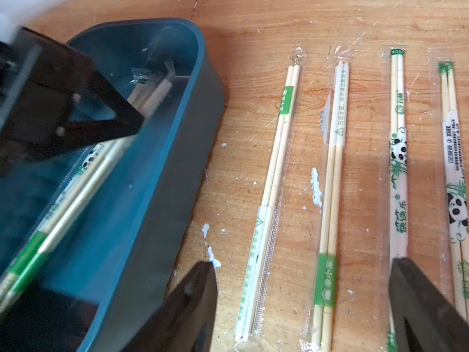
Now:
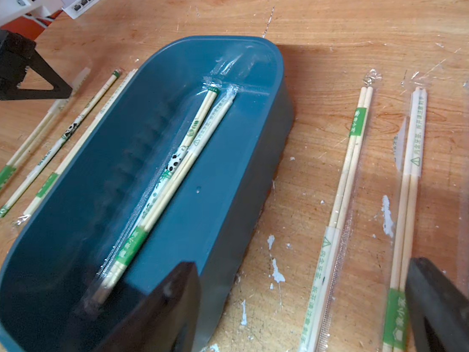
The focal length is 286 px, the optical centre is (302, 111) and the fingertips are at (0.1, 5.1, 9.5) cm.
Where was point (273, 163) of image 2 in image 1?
[205, 151]
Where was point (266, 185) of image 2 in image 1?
[198, 175]
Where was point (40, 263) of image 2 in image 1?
out of view
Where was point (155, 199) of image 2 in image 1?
[63, 198]
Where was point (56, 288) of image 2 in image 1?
out of view
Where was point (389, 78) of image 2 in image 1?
[315, 55]
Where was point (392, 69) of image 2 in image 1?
[317, 46]
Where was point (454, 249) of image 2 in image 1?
[375, 208]
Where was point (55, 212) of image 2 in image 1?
out of view
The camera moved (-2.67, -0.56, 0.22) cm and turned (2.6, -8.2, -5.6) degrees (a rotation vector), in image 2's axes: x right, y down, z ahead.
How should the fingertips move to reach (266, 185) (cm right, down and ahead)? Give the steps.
Same point in image 1: (198, 175)
Lens distortion: small
Without the rotation = (198, 175) rotated by (-2.6, 8.2, 5.6) degrees = (235, 178)
Shift in x = 235 − 266 = -31 px
Pixels from centre = 235 − 302 = -67 px
Depth = (focal length × move right − pixels from centre × move ahead) ÷ shift = (286 × (-2.67) − (-67) × 0.22) ÷ (-31) = (-763.62 − (-14.74)) ÷ (-31) = -748.88 ÷ (-31) = 24.2 cm
Right of the camera ≈ -3.0 cm
Down from the camera ≈ 5.8 cm
From the fingertips = (right, down, depth) − fingertips = (-3.0, 5.8, 24.2) − (0.1, 5.1, 9.5) = (-3.1, 0.7, 14.7) cm
If I closed now, would that point be between the fingertips? no
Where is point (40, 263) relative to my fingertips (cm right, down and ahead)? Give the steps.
Same point in image 1: out of view, so can't triangulate
Estimated depth ≈ 22.3 cm
Right of the camera ≈ -20.4 cm
Down from the camera ≈ 11.1 cm
From the fingertips = (right, down, depth) − fingertips = (-20.4, 11.1, 22.3) − (0.1, 5.1, 9.5) = (-20.5, 6.0, 12.8) cm
If I closed now, would that point be between the fingertips? no
